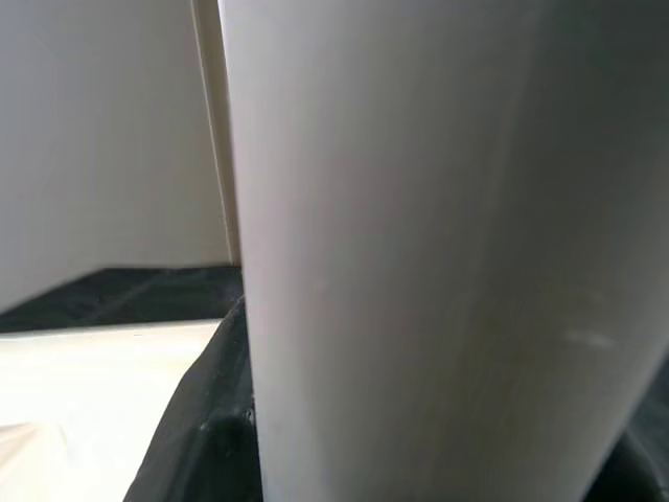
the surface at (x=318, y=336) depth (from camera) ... 0.054 m
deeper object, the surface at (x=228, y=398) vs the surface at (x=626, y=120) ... The surface at (x=228, y=398)
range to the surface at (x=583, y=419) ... 0.056 m
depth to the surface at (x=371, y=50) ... 0.040 m
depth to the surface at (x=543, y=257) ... 0.046 m
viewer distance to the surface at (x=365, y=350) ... 0.053 m
